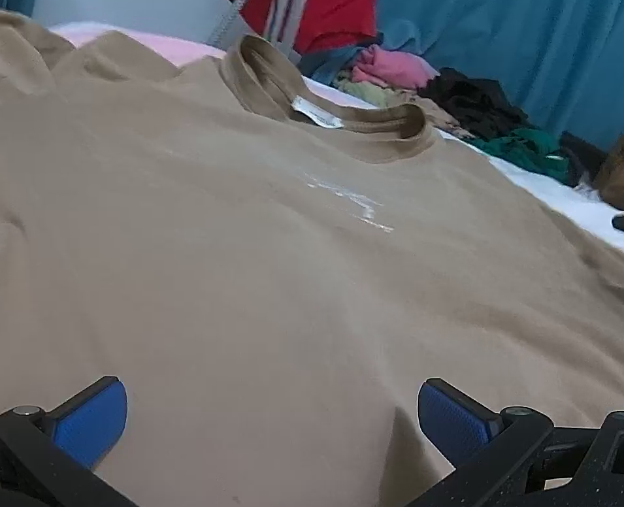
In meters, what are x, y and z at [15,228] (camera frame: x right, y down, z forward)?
(-0.133, -0.012, 0.190)

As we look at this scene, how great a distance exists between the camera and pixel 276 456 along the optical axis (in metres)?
0.147

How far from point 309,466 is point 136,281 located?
10.2 cm

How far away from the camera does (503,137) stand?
1263 millimetres

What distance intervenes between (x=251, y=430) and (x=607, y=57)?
191.3cm

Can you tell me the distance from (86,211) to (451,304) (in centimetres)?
19.6

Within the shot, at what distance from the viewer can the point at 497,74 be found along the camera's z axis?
1.548m

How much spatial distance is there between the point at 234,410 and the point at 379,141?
1.127 feet

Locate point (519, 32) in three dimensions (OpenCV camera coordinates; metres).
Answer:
(0.739, -0.773, 1.466)

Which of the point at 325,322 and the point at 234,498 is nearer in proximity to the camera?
the point at 234,498

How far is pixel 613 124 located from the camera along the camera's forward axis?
5.238 feet

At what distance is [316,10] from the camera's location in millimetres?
1169

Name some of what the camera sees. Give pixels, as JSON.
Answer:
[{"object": "tan T-shirt", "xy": [204, 230]}]

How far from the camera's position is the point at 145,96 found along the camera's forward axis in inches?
12.98

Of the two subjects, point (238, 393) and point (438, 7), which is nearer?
point (238, 393)

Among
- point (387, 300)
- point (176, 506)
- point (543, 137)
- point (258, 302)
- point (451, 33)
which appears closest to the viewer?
point (176, 506)

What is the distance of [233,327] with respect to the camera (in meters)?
0.186

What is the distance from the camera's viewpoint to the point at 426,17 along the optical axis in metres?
1.428
